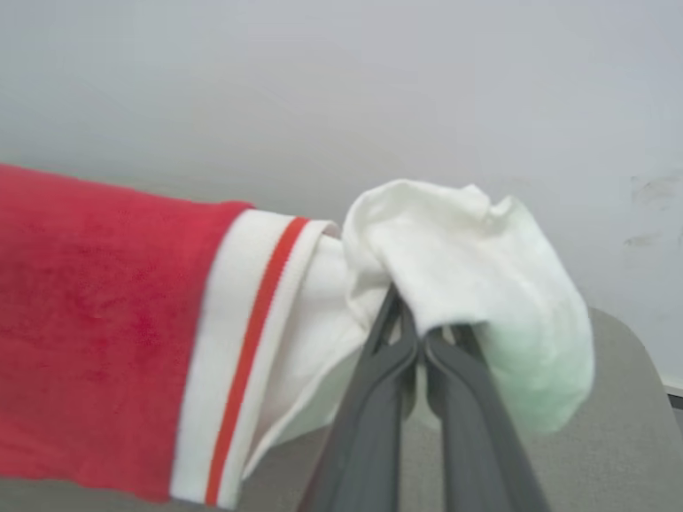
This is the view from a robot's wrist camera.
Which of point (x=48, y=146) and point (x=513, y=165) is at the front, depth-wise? point (x=513, y=165)
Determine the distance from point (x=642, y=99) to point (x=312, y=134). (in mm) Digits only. 445
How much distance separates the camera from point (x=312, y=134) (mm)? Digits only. 648
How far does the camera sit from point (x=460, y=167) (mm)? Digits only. 611
